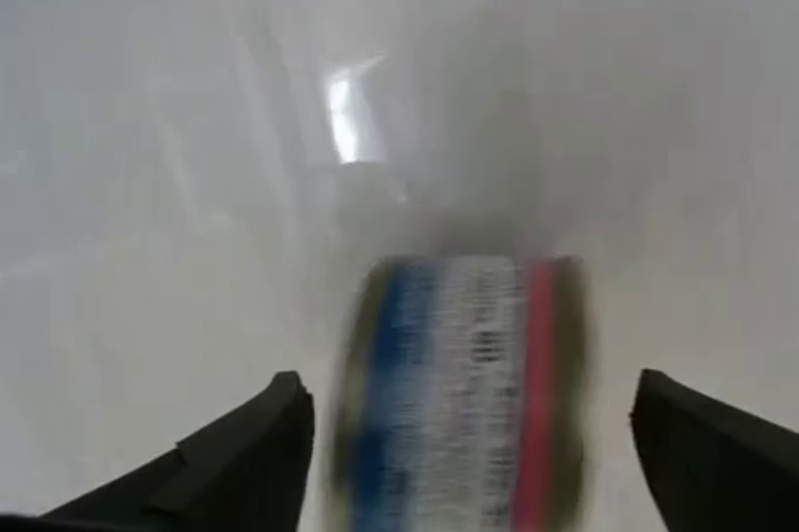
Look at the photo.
<question>I'm teleoperating. How do I nudge the gripper in its own frame to get to the tin seen at (456, 432) (inches)?</question>
<answer>left 0.1, down 0.1, back 0.2</answer>
